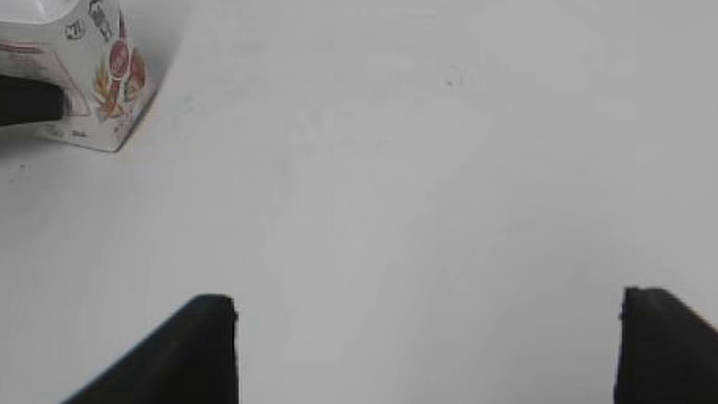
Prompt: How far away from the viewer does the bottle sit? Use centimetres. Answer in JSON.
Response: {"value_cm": 39.0}

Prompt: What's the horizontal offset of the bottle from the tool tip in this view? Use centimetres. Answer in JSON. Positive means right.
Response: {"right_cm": -17.5}

